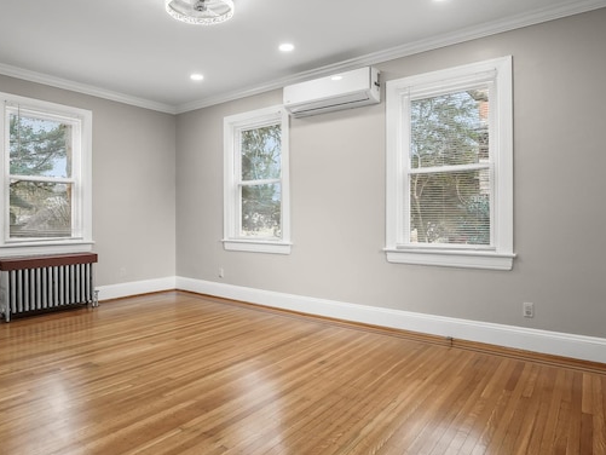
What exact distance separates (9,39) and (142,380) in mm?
3445

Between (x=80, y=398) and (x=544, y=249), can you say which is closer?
(x=80, y=398)

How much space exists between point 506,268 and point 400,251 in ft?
3.07

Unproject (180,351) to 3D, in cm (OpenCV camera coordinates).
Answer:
(-105, 106, 347)

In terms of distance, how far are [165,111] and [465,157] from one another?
14.5ft

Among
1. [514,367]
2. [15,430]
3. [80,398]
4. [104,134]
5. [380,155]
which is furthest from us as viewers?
[104,134]

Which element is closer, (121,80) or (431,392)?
(431,392)

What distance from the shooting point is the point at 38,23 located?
135 inches

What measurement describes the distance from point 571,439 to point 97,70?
5.35 metres

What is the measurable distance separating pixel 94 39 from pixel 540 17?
3.95m

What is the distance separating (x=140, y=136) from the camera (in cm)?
590

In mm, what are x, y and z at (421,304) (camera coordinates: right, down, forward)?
(1149, 751, 4148)

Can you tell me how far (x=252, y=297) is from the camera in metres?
5.47

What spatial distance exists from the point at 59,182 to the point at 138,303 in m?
1.86

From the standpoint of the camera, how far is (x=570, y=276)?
3.48m

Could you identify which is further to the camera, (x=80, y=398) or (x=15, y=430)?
(x=80, y=398)

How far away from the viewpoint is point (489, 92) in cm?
387

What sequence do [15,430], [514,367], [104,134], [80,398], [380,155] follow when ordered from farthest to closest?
1. [104,134]
2. [380,155]
3. [514,367]
4. [80,398]
5. [15,430]

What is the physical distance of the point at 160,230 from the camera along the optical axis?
6185 mm

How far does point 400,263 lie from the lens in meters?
4.26

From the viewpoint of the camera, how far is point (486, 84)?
3.87 metres

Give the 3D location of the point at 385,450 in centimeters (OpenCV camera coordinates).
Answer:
(40, 109, 206)

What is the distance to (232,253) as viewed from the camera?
571cm
